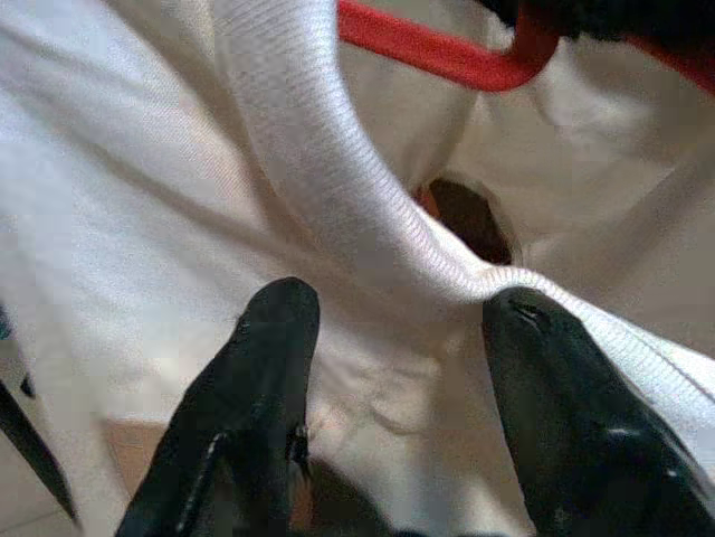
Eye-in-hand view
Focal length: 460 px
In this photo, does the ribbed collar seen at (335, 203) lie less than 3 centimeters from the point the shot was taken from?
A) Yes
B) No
B) No
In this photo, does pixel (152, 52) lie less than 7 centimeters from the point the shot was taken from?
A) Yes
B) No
B) No
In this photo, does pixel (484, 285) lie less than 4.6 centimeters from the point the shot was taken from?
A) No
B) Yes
A) No
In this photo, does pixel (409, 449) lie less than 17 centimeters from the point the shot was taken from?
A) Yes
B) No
A) Yes
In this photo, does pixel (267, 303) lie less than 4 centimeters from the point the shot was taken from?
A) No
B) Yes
A) No
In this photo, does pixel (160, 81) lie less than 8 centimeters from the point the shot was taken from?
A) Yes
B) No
B) No
